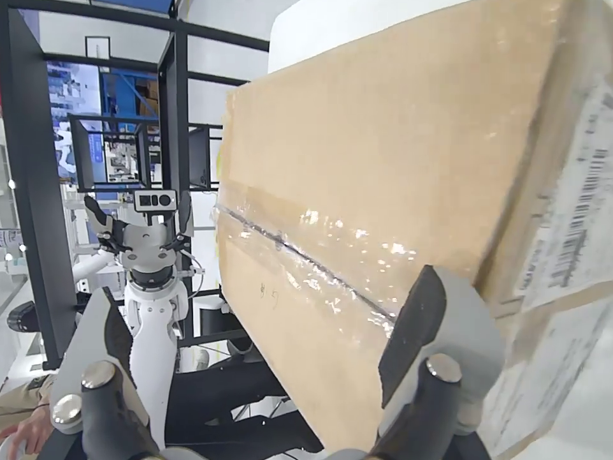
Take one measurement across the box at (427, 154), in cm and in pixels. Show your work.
Actual size ≈ 14.8 cm
Edge pixels: (354, 41), (533, 319)
Size in the image = √((533 − 354)² + (319 − 41)²) = 331 px
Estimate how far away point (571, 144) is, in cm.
9.3
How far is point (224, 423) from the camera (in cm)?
87.7
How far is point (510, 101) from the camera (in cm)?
8.7
